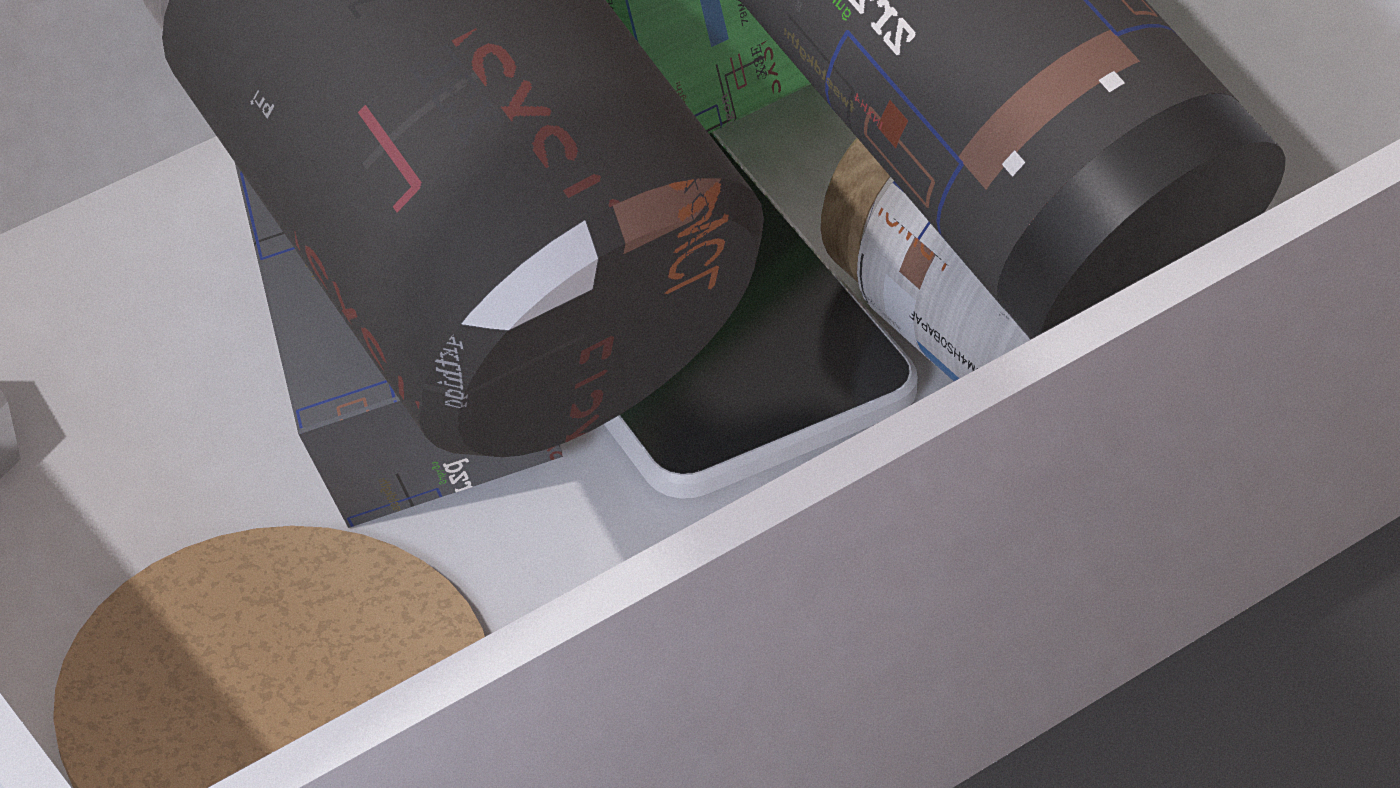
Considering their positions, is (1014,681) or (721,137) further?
(721,137)

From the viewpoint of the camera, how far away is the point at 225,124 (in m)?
0.74

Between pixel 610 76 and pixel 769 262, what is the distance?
0.510 ft

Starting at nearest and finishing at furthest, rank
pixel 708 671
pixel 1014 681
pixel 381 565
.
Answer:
pixel 708 671 < pixel 1014 681 < pixel 381 565

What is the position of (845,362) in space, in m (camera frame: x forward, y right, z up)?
(0.832, 0.036, 0.008)

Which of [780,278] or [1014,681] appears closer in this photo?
[1014,681]

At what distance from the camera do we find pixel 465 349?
27.30 inches

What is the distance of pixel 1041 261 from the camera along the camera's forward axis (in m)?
0.72

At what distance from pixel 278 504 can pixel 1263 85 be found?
27.5 cm

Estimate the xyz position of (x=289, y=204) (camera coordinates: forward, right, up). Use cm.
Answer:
(72.5, -8.9, 4.1)

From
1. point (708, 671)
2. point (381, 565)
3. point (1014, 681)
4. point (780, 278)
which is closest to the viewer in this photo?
point (708, 671)

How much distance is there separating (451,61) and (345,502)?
0.451 ft

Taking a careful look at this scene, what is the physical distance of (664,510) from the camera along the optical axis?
0.81m

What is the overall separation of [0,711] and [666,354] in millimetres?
190

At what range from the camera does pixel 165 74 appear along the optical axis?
0.88m

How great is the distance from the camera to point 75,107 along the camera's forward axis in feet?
2.86

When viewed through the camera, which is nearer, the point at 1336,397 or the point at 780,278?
the point at 1336,397

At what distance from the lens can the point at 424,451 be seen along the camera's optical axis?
78.9 centimetres

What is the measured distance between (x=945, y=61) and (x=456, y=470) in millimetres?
160

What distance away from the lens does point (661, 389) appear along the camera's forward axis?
0.83 meters

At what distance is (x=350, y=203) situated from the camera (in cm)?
70.7

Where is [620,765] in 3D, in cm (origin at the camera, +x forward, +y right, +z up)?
(66.3, -1.6, -7.4)

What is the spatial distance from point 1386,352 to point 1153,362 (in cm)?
8.5
